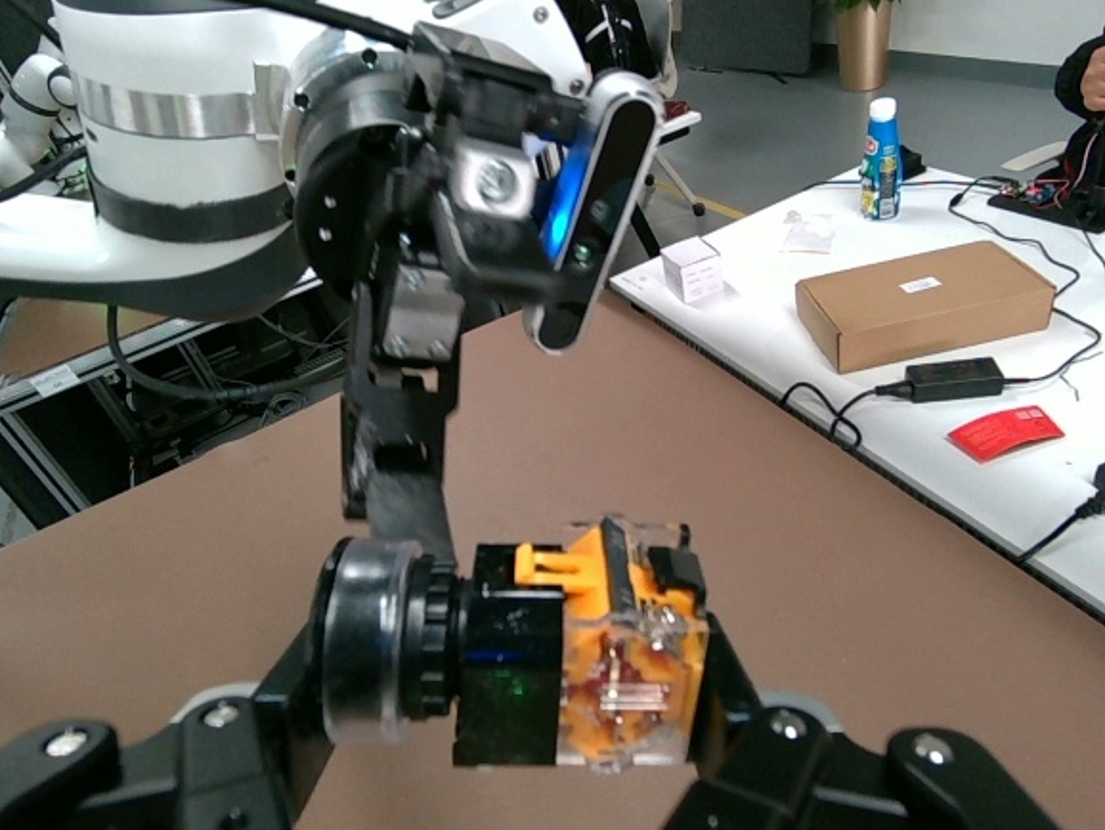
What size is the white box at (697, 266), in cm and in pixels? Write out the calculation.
Real size ~ 10.2 cm
Edges: (665, 280), (720, 258)
Apparent size = sqrt((720 - 665)**2 + (280 - 258)**2) = 59 px
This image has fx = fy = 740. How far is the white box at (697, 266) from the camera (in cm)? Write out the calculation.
Distance from the camera = focal length * real size / apparent size = 740 * 10.2 / 59 = 127.9 cm
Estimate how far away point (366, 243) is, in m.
0.283
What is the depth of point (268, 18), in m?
0.287
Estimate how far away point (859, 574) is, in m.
0.761
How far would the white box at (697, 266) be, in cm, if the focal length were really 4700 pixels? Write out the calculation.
Distance from the camera = focal length * real size / apparent size = 4700 * 10.2 / 59 = 812.5 cm
